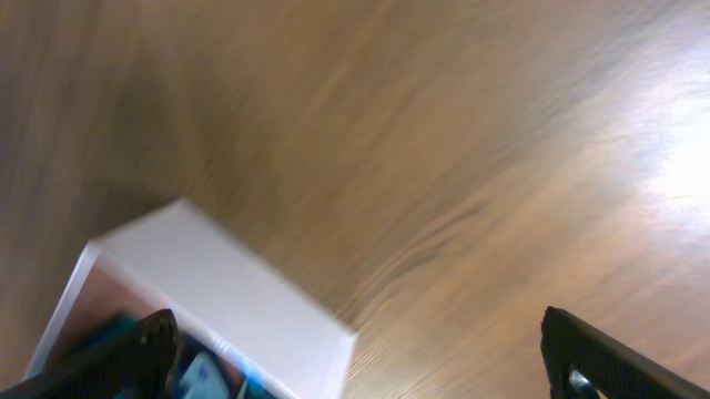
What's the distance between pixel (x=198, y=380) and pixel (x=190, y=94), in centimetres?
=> 24.4 cm
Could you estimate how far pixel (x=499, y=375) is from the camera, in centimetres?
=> 29.5 cm
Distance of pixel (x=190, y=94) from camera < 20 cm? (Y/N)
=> N
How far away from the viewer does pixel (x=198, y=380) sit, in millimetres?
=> 314 mm
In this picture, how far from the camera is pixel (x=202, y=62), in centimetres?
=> 26.5 cm
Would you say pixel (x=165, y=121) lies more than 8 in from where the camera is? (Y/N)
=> Y
